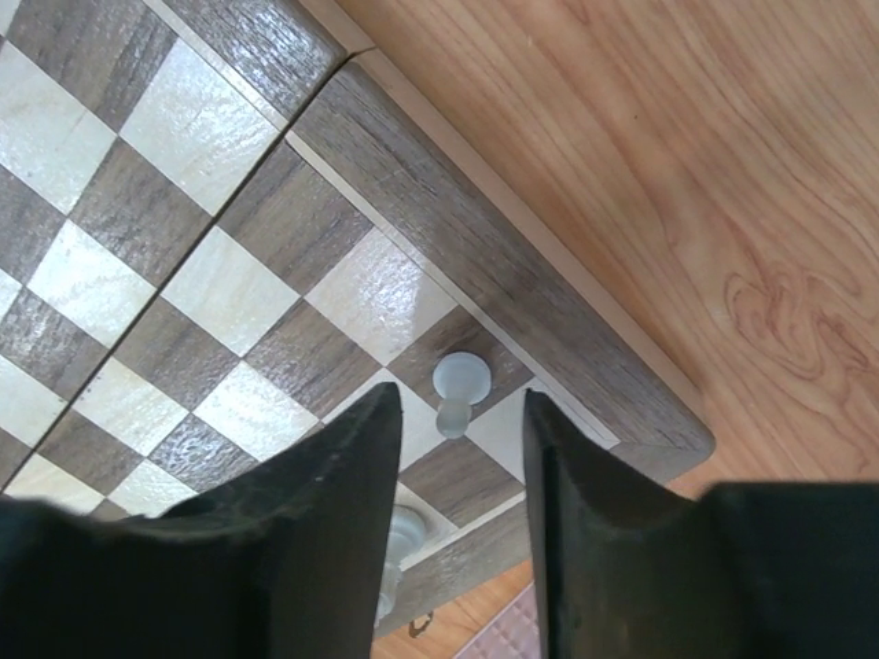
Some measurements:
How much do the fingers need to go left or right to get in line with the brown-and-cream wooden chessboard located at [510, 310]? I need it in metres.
Right 0.013 m.
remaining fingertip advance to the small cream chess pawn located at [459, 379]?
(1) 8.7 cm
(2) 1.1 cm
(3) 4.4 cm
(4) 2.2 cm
(2) 1.1 cm
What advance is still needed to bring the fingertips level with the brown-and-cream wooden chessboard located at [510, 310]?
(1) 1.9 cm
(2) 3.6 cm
(1) 1.9 cm
